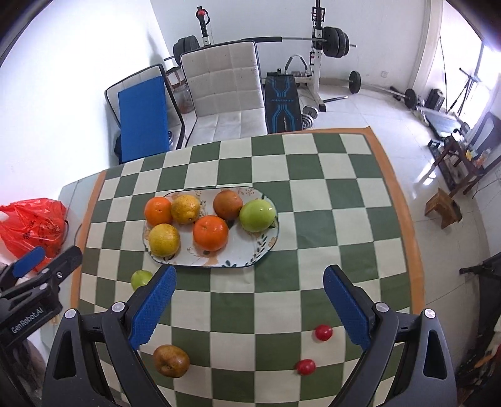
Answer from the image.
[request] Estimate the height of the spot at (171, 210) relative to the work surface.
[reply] 5.1 cm
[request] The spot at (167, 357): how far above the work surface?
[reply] 5.4 cm
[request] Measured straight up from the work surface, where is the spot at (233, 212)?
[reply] 4.6 cm
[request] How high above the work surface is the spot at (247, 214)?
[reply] 5.2 cm
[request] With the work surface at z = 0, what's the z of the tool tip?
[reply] 20.8 cm
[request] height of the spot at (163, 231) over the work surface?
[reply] 6.3 cm
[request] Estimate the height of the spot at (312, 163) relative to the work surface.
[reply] 0.0 cm
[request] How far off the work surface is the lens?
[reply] 34.0 cm
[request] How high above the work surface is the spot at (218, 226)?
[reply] 5.1 cm
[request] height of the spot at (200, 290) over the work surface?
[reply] 0.0 cm
